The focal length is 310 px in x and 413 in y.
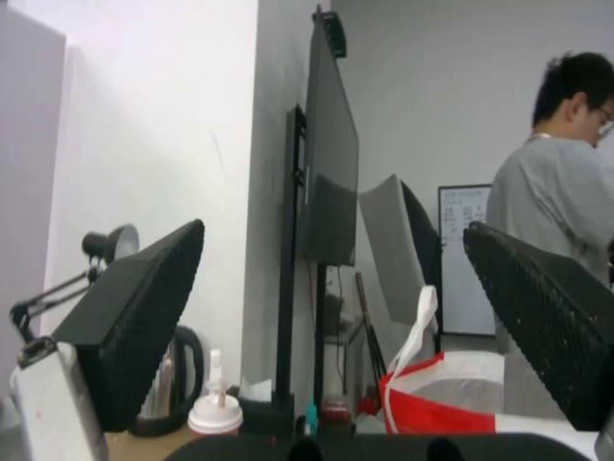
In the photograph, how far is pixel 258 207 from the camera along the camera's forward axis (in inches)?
41.35

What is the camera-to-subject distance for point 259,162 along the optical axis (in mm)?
1063

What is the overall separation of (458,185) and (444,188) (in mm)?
270

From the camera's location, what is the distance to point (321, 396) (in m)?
1.541

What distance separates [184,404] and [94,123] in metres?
0.874

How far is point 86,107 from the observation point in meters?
1.198

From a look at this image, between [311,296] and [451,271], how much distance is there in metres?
1.682

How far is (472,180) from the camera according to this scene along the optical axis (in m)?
2.794

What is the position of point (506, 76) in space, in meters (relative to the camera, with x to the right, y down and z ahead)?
(1.797, -1.042, 2.789)

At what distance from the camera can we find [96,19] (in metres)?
1.216

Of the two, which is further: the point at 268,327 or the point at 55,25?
the point at 55,25

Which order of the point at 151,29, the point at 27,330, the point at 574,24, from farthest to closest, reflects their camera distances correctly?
the point at 574,24 > the point at 151,29 > the point at 27,330

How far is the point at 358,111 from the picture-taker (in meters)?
3.182

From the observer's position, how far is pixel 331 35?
131.9 centimetres

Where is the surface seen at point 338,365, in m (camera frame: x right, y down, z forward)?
(0.198, 0.661, 2.012)

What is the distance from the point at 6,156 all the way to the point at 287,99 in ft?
3.367

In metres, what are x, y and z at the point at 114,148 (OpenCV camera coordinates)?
(-0.725, -0.226, 1.148)

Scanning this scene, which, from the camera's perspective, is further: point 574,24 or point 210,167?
point 574,24

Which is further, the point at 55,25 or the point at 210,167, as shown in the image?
the point at 55,25

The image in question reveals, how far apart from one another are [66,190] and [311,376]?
1235mm

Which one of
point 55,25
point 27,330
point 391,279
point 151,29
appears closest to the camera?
point 27,330

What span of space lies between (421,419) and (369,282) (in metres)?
3.048

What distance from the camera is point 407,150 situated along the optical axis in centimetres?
299.9
